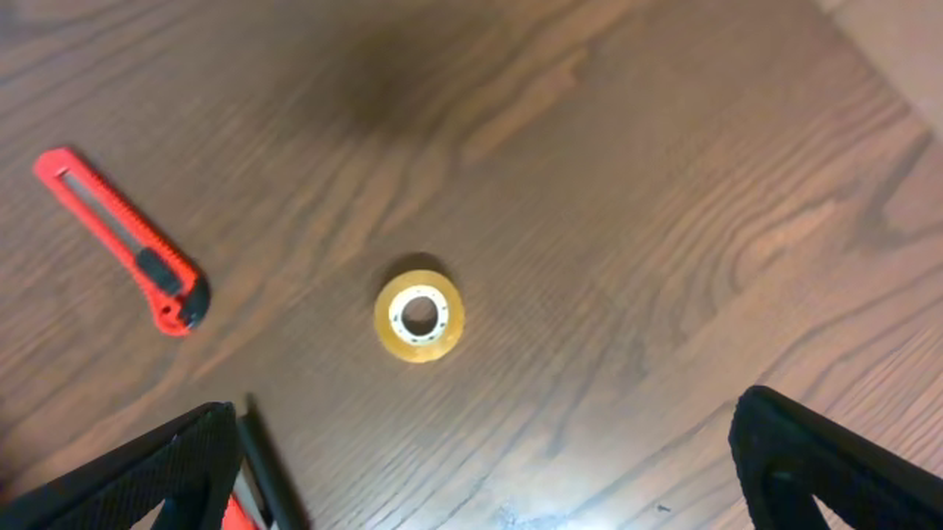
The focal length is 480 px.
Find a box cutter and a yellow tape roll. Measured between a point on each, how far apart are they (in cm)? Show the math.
Box cutter: at (171, 281), depth: about 29.5 cm
Yellow tape roll: at (420, 284), depth: about 29.3 cm
Gap in the image plane: about 15.5 cm
Depth gap = 29.5 - 29.3 = 0.2 cm
Straight-line distance = sqrt(gap in the image plane^2 + depth gap^2) = sqrt(15.5^2 + 0.2^2) = 15.5 cm
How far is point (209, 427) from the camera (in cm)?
8.1
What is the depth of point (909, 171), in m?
0.33
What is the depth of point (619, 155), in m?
0.33
